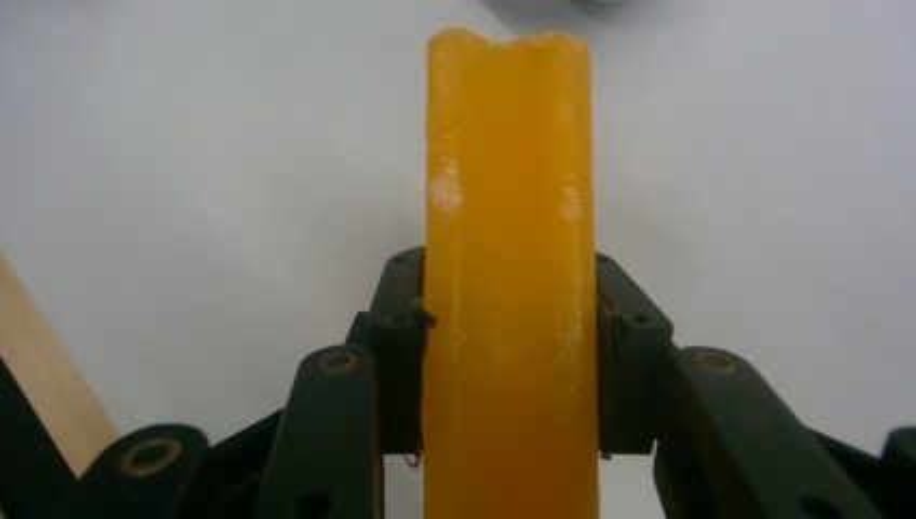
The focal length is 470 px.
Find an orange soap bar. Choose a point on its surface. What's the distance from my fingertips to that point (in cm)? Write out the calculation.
Where the fingertips would meet: at (494, 286), depth ≈ 11.2 cm
Orange soap bar: at (510, 373), depth ≈ 8.0 cm
Forward = object depth - fingertip depth = 8.0 - 11.2 = -3.2 cm
Right of the fingertips ≈ 0.0 cm
Down from the fingertips ≈ 1.3 cm
Straight-line distance = √(forward² + right² + down²) = √((-3.2)² + 0.0² + 1.3²) = 3.5 cm
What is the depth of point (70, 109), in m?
0.207
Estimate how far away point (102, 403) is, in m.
0.185
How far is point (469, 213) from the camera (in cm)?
8.3
